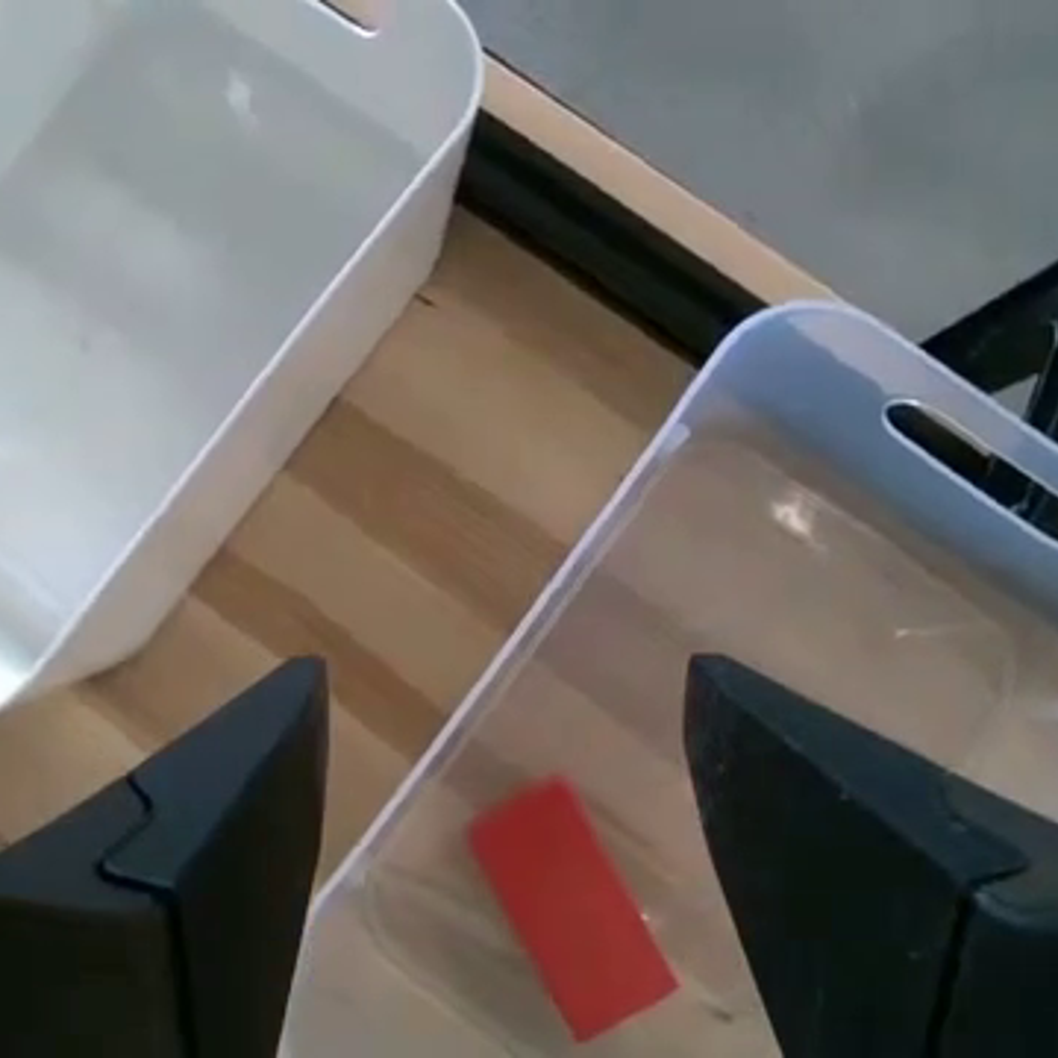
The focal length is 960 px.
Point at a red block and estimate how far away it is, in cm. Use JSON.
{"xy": [568, 906], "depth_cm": 25.2}
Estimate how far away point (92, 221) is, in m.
0.288
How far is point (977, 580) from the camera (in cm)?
27.4
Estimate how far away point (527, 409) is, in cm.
28.4
